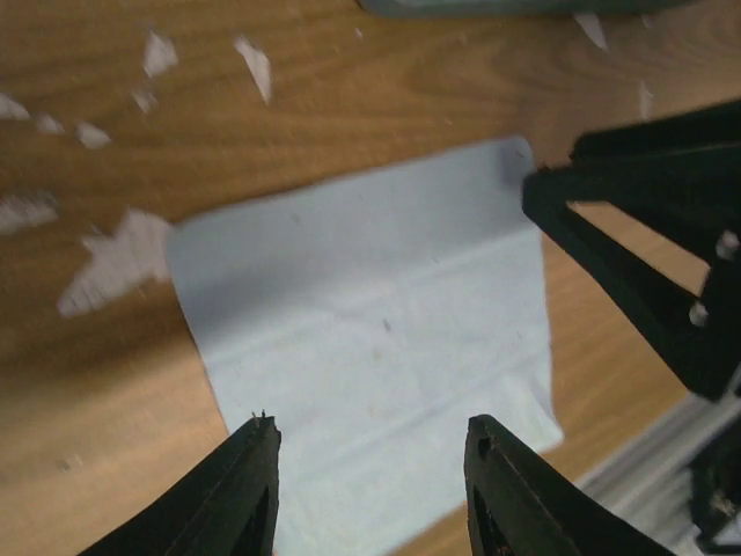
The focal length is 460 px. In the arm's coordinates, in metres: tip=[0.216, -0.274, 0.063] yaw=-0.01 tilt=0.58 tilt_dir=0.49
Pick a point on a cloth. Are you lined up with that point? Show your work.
Cloth: pixel (371, 337)
Where the gripper would land: (286, 368)
Error right in the picture ≈ 0.030 m
Error up in the picture ≈ 0.005 m
Picture right, in the arm's axes = (cos(yaw), sin(yaw)) = (cos(-0.01), sin(-0.01)) = (1.000, -0.010)
Picture up, in the arm's axes = (-sin(yaw), cos(yaw)) = (0.010, 1.000)
Move = error right × picture right + error up × picture up = 0.030 × (1.000, -0.010) + 0.005 × (0.010, 1.000) = (0.030, 0.005) m
Goal = tip + move = (0.216, -0.274) + (0.030, 0.005) = (0.246, -0.269) m
Length of the move = √(0.030² + 0.005²) = 0.030 m
Lined up (within 0.02 m)? 0.030 ≥ 0.02, so no
